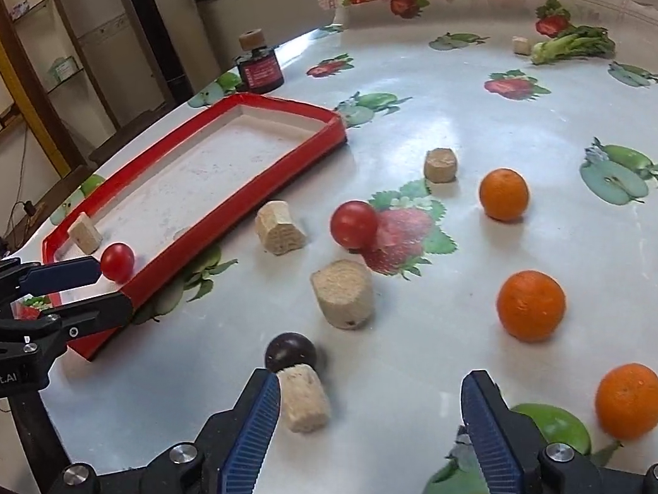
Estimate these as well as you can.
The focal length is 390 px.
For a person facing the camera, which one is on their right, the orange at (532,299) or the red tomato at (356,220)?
The red tomato
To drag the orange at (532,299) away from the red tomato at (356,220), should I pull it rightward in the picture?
Yes
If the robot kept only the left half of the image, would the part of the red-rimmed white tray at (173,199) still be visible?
Yes
